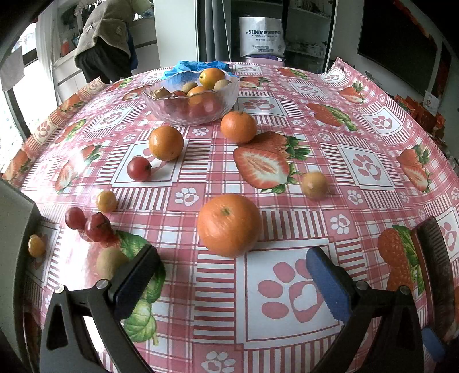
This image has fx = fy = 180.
Moving a pointer rightward across the image, is the large orange at column 228, row 220 reached after the kiwi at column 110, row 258?

yes

Rotate the picture so its right edge becomes the top. Is the large orange at column 228, row 220 now below or above the kiwi?

above

